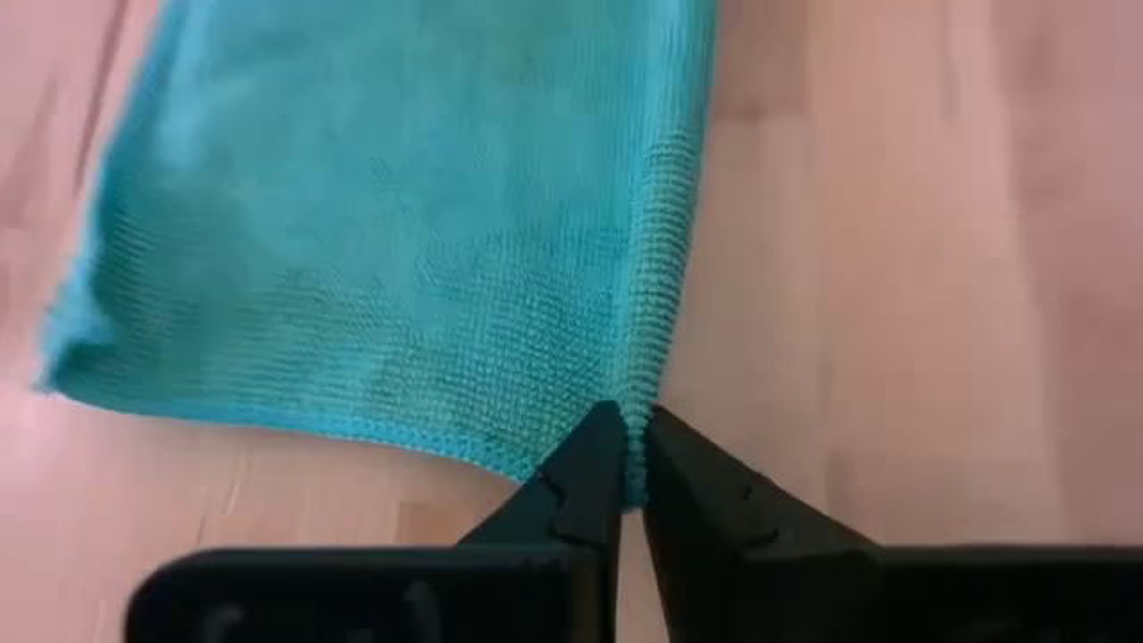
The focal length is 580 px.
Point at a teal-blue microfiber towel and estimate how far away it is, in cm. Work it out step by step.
Pixel: (383, 258)
Edges: (108, 151), (685, 252)
Apparent span = sqrt((685 - 108)^2 + (252 - 151)^2) = 586 px
True span: about 13.7 cm
Distance = focal length * true span / apparent span = 580 * 13.7 / 586 = 13.6 cm
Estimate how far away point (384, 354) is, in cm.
12.2
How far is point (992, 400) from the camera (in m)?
0.12
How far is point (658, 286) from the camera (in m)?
0.12
